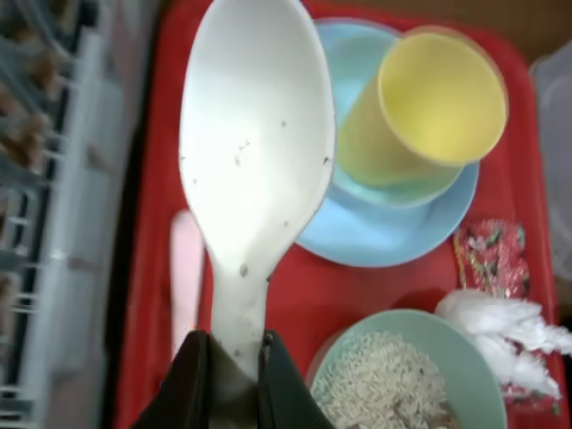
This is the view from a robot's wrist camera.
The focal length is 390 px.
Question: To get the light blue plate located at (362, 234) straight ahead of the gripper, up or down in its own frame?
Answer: down

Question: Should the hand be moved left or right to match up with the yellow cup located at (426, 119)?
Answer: right

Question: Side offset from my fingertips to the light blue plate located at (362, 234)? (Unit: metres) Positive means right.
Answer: 0.089

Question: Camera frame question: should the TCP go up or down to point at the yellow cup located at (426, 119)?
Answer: up

